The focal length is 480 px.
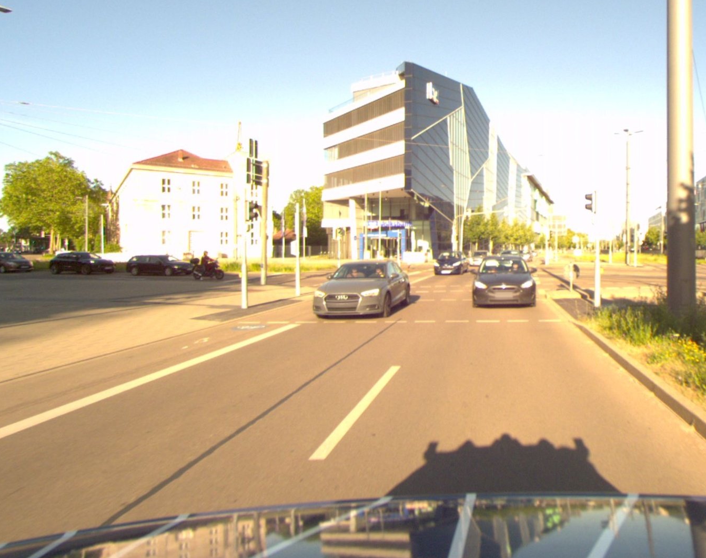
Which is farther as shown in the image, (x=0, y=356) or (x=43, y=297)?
(x=43, y=297)

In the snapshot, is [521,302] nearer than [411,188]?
Yes

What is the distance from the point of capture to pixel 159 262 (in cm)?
3642

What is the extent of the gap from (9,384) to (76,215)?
298 feet

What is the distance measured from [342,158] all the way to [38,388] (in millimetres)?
60787

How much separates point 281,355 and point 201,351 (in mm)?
1654

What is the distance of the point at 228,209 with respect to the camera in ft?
254

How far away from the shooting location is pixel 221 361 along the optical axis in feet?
28.6

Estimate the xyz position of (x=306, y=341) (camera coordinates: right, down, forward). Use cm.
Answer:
(-74, 120, 996)

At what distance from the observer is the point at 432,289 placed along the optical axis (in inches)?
806

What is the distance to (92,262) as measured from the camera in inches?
1565

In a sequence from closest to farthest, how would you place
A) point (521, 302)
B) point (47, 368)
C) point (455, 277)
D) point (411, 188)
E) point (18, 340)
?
point (47, 368), point (18, 340), point (521, 302), point (455, 277), point (411, 188)

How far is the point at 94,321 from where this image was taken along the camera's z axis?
519 inches

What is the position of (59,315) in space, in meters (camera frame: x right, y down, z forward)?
(-7.06, 0.85, 14.53)

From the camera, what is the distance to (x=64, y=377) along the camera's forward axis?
832 centimetres

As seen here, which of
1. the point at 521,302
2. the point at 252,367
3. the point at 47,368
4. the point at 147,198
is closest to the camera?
the point at 252,367

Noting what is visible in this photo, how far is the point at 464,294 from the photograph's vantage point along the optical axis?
1794 centimetres

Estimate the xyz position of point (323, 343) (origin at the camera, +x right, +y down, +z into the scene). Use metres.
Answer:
(-0.41, 1.22, 9.65)

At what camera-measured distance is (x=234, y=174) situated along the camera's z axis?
247 feet

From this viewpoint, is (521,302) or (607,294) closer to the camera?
(521,302)

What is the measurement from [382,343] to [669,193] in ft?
18.6

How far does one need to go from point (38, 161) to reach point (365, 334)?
9382cm

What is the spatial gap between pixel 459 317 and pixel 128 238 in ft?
269
